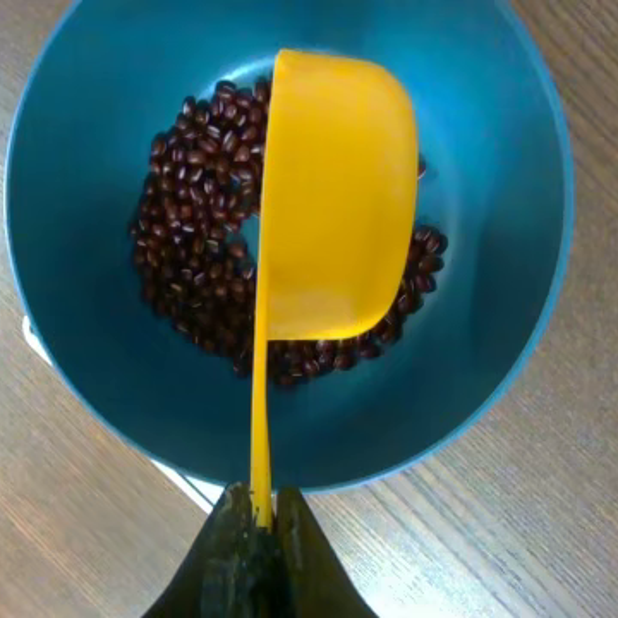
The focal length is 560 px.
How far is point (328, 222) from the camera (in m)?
0.105
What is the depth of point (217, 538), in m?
0.072
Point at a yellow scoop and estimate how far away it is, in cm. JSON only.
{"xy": [337, 199], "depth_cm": 10.5}
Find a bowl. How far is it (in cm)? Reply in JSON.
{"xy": [143, 54], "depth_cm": 19.2}
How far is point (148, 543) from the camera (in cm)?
30.9
